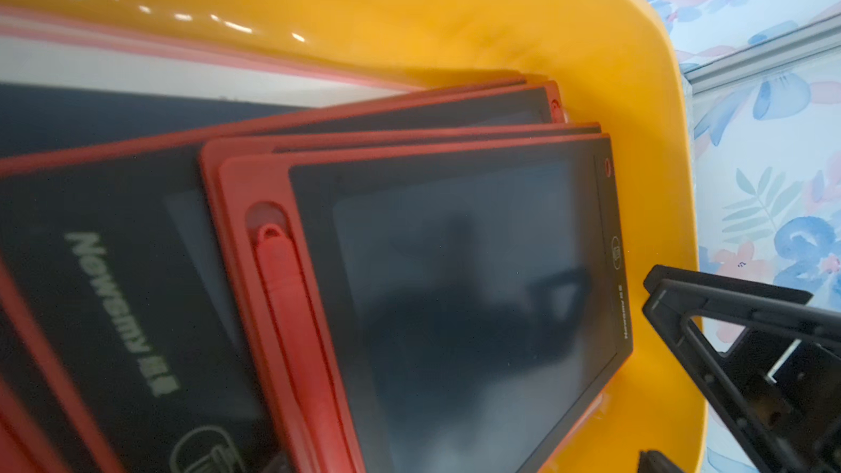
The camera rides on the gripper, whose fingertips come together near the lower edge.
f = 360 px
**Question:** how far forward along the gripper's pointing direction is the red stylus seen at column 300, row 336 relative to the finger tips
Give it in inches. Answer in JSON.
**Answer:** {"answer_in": 0.6}

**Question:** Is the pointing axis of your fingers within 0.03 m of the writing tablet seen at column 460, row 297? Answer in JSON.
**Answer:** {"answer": true}

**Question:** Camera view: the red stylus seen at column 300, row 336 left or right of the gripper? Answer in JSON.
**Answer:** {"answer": "left"}

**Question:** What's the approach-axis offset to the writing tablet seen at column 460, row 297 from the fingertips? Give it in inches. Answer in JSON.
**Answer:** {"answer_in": 2.0}

